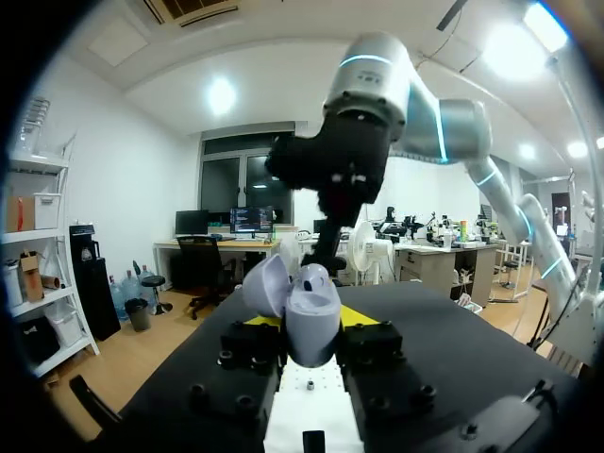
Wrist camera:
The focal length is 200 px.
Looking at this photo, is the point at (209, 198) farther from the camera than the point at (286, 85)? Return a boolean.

true

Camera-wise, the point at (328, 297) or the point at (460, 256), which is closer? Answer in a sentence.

Between the point at (460, 256) and the point at (328, 297), the nearer to the camera turns out to be the point at (328, 297).

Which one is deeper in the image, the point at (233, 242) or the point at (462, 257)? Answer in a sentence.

Comparing the point at (233, 242) and the point at (462, 257), the more distant object is the point at (233, 242).

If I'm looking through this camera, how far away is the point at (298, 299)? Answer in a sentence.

The distance from the camera to the point at (298, 299) is 0.1 meters.

